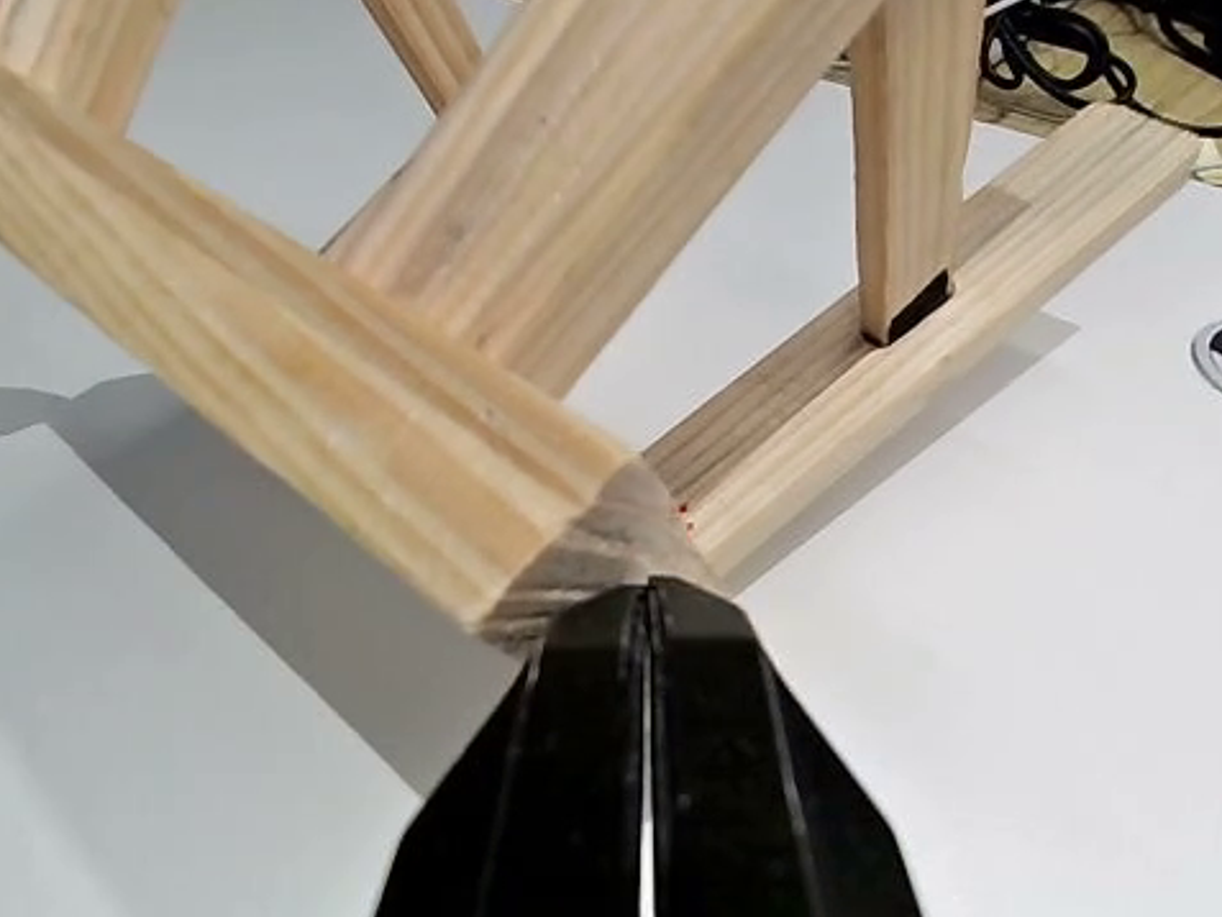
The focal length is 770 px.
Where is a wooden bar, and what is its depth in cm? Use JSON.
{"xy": [500, 505], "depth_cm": 9.7}
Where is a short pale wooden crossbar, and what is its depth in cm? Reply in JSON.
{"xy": [393, 367], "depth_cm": 10.7}
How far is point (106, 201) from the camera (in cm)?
12.9
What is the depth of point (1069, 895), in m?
0.17
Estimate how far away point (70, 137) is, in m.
0.14
